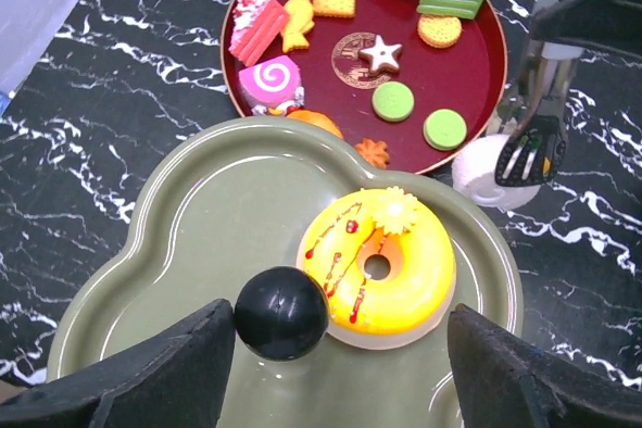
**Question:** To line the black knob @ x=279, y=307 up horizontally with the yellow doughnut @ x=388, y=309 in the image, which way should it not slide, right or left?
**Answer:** left

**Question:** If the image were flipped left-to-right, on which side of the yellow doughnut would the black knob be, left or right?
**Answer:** right

